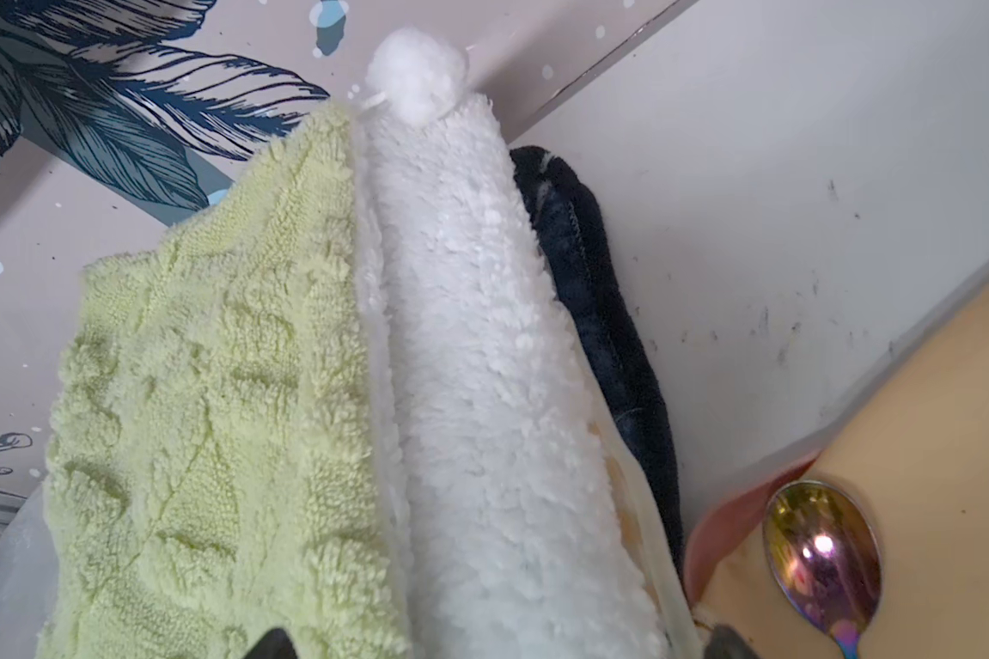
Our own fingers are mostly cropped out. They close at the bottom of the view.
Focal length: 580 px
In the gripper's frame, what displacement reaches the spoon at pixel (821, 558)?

Move 12.5 cm right, 8.5 cm down and 9.9 cm forward.

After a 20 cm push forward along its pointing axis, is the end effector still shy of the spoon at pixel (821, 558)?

Nope.

